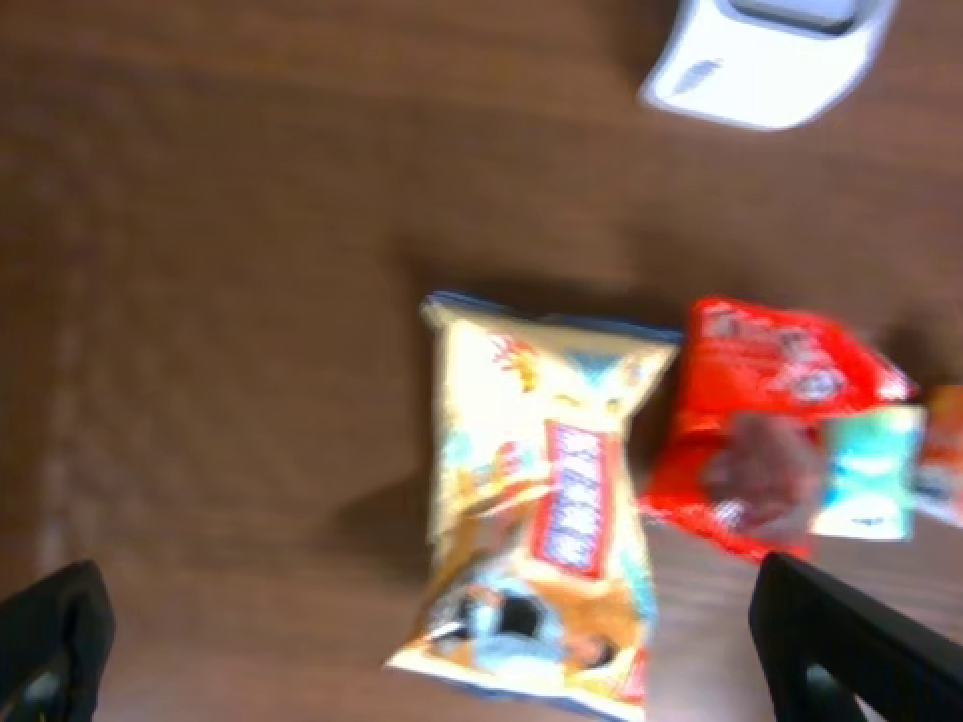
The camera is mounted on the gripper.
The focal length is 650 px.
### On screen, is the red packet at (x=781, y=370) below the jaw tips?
No.

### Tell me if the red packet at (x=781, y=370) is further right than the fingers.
Yes.

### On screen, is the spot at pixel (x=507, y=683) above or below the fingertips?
Below.

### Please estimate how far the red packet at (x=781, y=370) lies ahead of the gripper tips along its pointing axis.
23.0 centimeters forward.

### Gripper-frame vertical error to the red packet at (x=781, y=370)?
7.9 centimeters down.

